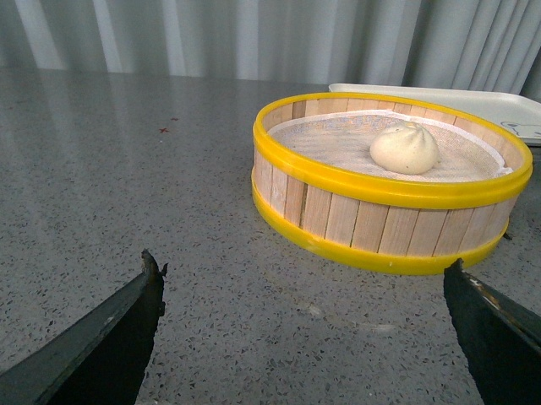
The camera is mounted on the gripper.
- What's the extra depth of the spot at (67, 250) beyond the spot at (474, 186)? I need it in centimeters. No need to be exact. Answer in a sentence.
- Along the viewing axis, the spot at (67, 250) lies beyond the spot at (474, 186) by 3 cm.
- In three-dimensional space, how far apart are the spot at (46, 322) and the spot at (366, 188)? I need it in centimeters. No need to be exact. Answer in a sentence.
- The spot at (366, 188) lies at a distance from the spot at (46, 322) of about 19 cm.
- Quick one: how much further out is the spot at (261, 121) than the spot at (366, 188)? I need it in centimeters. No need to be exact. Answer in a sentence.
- Relative to the spot at (366, 188), the spot at (261, 121) is further back by 8 cm.
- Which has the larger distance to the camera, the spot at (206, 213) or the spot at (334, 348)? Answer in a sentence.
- Looking at the spot at (206, 213) and the spot at (334, 348), the one further back is the spot at (206, 213).
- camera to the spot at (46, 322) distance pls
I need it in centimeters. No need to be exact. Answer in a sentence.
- Judging by eye, the spot at (46, 322) is 18 cm from the camera.
